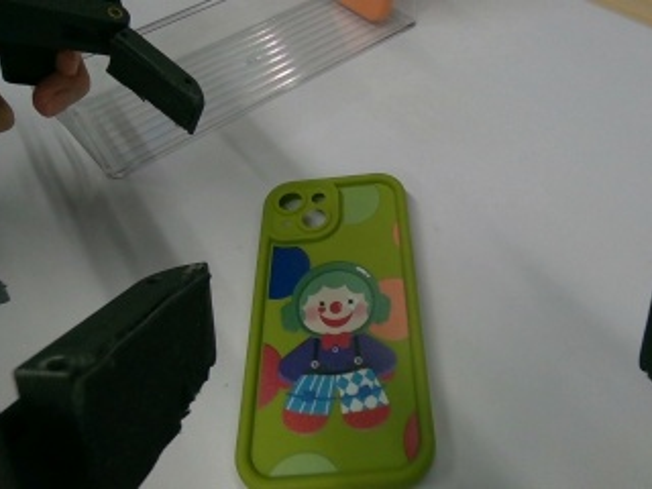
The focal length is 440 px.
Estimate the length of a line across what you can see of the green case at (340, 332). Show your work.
Real size ≈ 7.4 cm
Edges: (249, 332), (420, 332)
Apparent size = 420 − 249 = 171 px
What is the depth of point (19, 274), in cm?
23.5
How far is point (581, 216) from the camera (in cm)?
23.0
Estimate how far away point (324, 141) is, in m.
0.28
